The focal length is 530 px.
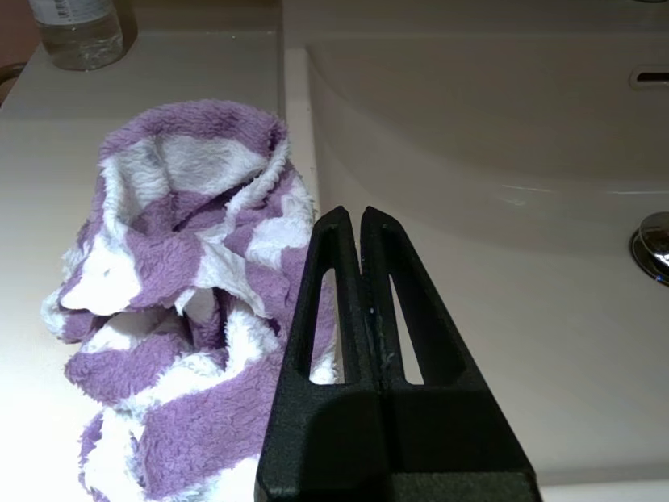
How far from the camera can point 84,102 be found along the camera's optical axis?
0.44m

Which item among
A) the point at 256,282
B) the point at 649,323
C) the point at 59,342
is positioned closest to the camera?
the point at 256,282

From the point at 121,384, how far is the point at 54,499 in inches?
3.30

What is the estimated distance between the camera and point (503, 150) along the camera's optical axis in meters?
0.45

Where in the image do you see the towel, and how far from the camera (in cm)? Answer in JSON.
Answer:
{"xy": [180, 290], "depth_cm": 16.8}

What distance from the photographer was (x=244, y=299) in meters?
0.18

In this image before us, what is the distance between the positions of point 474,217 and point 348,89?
0.15 m

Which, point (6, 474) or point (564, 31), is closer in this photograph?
point (6, 474)

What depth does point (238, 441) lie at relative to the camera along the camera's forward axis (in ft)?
0.52

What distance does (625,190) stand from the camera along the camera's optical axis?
43.7 centimetres

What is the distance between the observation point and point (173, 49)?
1.661 ft

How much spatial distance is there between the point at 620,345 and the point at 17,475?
33.4 cm

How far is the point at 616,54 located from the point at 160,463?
17.77 inches

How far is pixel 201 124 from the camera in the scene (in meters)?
0.23

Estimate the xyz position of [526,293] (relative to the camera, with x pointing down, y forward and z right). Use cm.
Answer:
(2.8, 35.7, 12.8)

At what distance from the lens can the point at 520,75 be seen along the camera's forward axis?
437mm

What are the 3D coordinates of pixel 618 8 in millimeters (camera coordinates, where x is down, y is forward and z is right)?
(-208, 458, 243)

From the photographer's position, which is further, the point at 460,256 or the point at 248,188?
the point at 460,256
